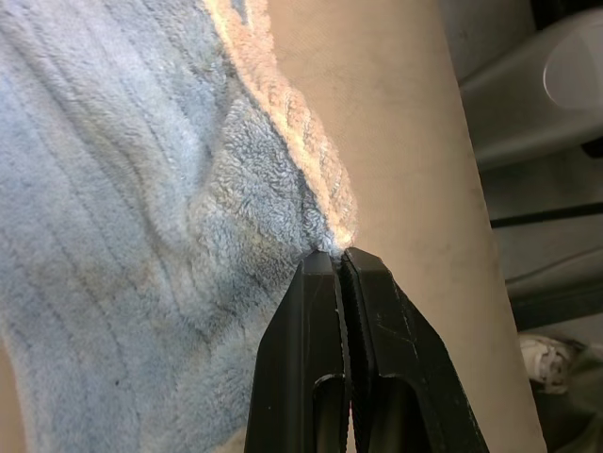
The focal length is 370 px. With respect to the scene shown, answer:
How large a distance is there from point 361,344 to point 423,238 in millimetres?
75

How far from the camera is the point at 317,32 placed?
5.16 inches

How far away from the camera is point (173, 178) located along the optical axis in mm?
110

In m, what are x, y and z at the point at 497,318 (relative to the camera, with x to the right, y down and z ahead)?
(0.070, 0.033, 0.132)

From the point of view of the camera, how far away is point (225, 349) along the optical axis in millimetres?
104

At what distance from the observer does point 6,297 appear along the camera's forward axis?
110mm

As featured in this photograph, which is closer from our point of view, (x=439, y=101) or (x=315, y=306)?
(x=315, y=306)

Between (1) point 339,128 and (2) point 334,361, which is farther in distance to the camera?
(1) point 339,128

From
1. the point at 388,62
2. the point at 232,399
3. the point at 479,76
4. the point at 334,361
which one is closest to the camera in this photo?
the point at 334,361

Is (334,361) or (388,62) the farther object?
(388,62)

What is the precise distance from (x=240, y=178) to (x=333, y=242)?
0.031 m

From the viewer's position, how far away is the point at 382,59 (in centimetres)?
13.4

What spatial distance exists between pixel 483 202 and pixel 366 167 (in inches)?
1.81

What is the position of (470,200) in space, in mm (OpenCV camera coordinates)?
(61, -10, 134)

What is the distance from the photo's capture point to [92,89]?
11.2 cm

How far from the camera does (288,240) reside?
9.8 cm

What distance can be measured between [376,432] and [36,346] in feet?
0.346

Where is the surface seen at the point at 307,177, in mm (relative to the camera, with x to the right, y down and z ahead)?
(2, -13, 98)

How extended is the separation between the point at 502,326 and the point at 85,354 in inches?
5.48

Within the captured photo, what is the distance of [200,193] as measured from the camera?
0.349 ft

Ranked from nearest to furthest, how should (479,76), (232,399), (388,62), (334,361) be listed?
(334,361) < (232,399) < (388,62) < (479,76)

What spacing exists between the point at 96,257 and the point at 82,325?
0.021 meters

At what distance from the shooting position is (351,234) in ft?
0.325
